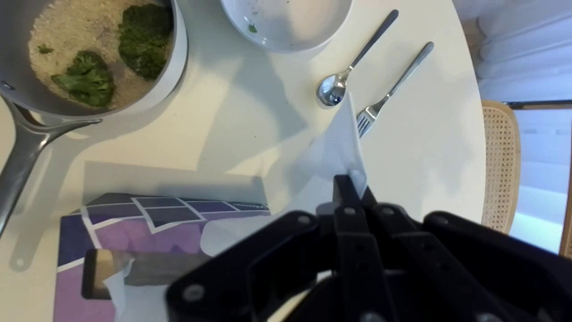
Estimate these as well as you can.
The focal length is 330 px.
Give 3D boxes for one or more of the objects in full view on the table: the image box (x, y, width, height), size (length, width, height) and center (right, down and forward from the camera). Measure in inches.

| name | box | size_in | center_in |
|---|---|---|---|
| silver spoon | [316, 9, 83, 99] | [7.1, 1.4, 0.9] | [4.4, -5.9, 19.1] |

